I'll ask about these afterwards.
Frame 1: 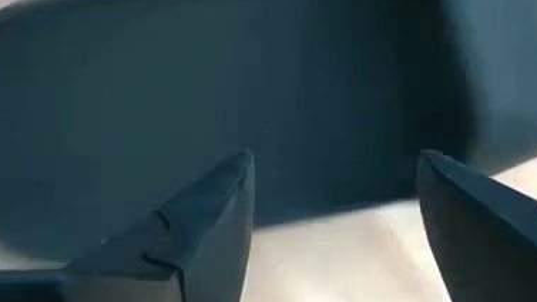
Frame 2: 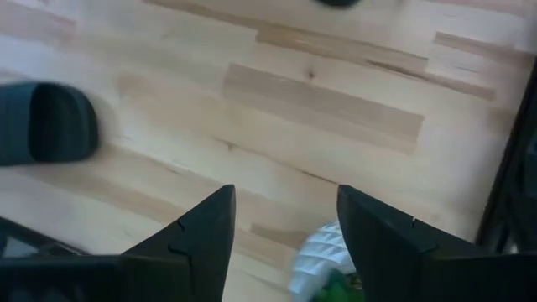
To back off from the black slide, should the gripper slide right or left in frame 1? left
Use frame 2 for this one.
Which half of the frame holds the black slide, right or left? left
